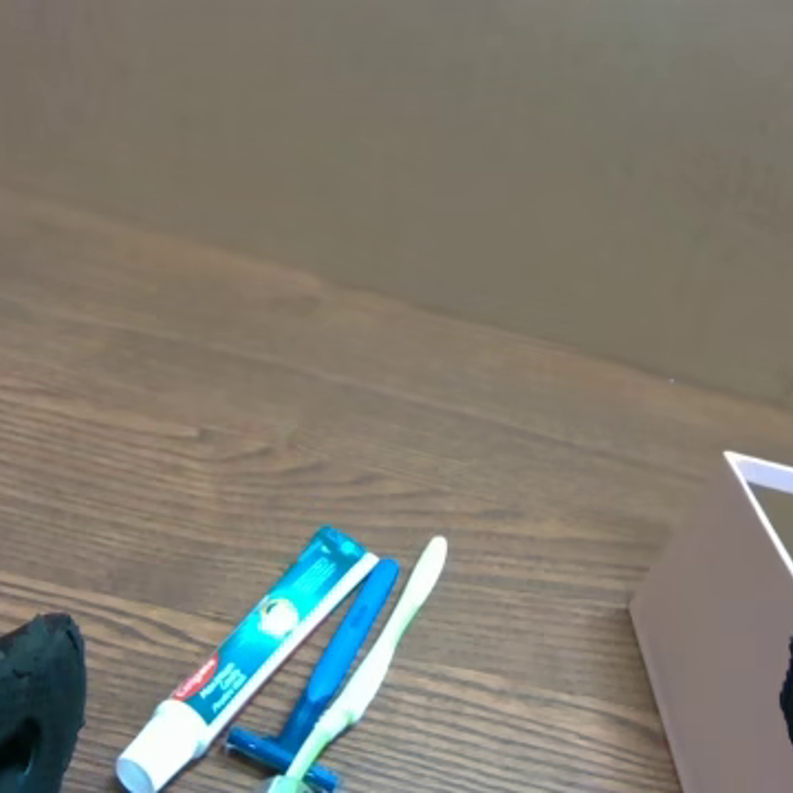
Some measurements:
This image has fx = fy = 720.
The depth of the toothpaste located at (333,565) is 31.7 centimetres.
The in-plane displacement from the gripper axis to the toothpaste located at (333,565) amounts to 4.7 centimetres left and 13.3 centimetres down.
